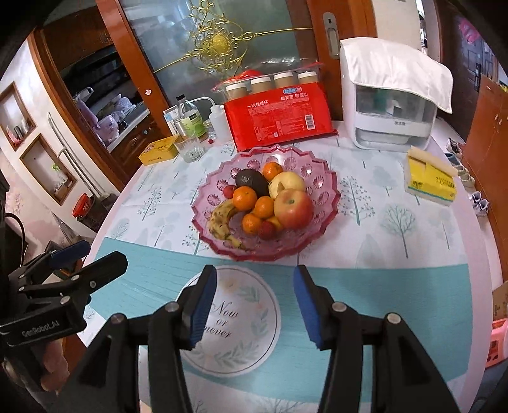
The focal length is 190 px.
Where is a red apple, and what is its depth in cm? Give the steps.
Pixel: (293, 208)
Endpoints: (293, 188), (293, 230)
Apparent size = 230 - 188 = 42 px
True size: about 6.8 cm
Depth = focal length * true size / apparent size = 190 * 6.8 / 42 = 30.8 cm
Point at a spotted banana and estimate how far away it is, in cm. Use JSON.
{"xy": [220, 219], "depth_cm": 33.7}
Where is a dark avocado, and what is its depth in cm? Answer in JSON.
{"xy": [251, 180], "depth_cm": 38.9}
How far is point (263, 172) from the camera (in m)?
0.401
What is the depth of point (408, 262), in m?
0.262
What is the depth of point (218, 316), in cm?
30.2
